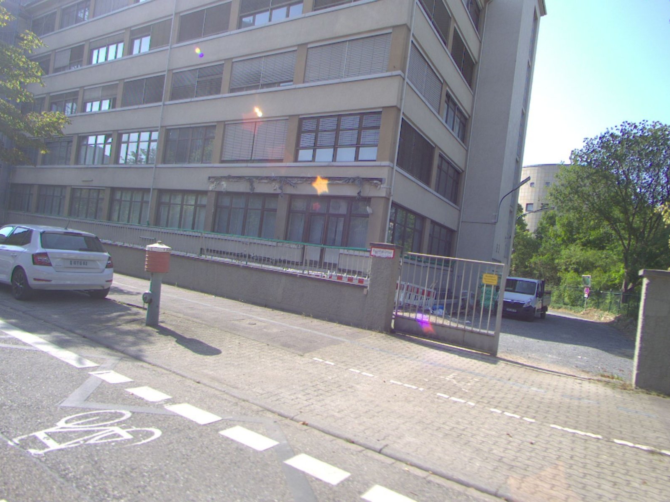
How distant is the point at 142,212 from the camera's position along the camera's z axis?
30629 millimetres

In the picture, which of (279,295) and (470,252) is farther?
(470,252)

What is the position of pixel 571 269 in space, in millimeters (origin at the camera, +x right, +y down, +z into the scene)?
(22961, 1714, 38966)

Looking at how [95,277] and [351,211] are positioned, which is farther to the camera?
[351,211]

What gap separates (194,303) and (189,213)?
62.9 ft

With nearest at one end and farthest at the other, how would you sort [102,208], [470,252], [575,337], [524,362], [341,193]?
[524,362] < [575,337] < [341,193] < [470,252] < [102,208]

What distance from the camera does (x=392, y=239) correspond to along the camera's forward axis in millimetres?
21142

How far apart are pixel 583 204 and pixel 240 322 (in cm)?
3202

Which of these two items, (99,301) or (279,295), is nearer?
(99,301)

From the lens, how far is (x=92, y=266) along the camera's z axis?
903cm

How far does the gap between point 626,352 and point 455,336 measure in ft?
28.8

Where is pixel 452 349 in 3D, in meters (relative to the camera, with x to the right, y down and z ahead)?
(2.40, 1.94, 8.31)

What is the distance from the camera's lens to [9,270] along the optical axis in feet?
28.4

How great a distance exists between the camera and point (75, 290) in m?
8.81

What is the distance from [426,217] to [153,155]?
20110 mm

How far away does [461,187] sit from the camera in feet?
96.8

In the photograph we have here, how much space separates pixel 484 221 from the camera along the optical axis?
28.4 m

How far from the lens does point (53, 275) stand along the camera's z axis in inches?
330

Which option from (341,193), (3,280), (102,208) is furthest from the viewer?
(102,208)

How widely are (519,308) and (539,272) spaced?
24516mm

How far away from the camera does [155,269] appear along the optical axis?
284 inches

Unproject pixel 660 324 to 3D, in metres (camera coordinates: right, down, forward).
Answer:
(5.25, 1.15, 6.39)

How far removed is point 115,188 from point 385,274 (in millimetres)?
29604
